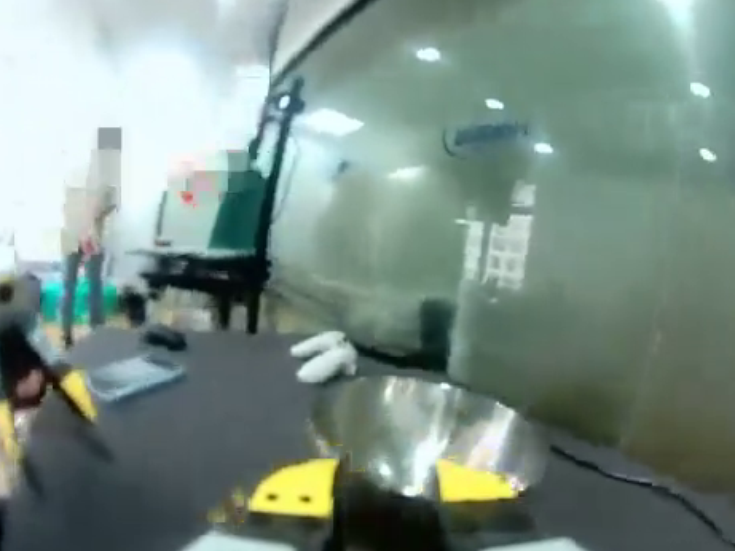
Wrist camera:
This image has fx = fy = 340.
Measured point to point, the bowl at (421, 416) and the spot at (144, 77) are 3756 millimeters apart.
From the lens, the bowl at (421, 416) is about 314 millimeters away.
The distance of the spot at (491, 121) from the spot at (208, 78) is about 3166 millimeters.
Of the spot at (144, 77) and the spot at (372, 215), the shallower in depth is the spot at (372, 215).
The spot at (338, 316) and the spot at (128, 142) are 3088 millimeters apart.
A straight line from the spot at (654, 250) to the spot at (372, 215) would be 761 millimeters long.
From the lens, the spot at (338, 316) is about 1102 millimeters away.
